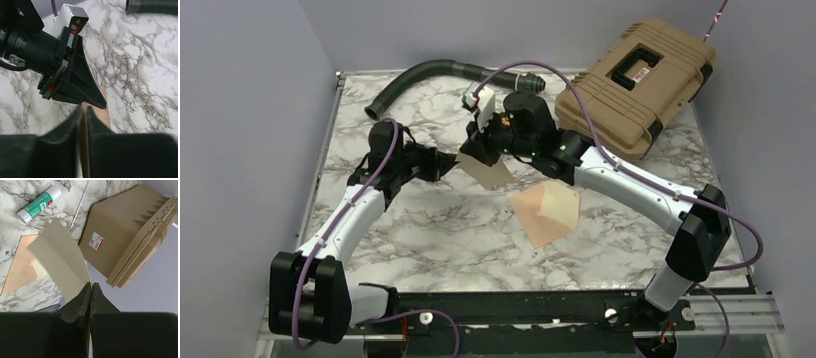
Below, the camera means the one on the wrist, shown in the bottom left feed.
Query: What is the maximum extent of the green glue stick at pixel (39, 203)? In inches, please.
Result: 3.2 inches
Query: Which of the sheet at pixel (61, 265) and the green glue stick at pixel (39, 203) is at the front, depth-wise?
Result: the sheet
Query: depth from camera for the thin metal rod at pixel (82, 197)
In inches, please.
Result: 14.7 inches
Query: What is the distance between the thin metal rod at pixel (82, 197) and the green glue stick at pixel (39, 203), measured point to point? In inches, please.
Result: 6.0 inches
